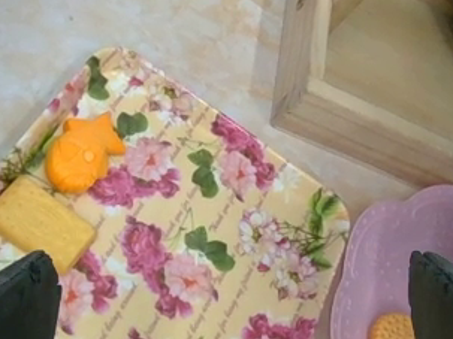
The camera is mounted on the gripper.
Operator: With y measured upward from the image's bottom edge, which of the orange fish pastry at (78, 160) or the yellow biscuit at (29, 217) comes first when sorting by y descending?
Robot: The orange fish pastry.
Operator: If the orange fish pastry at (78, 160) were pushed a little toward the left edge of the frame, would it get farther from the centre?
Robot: Yes.
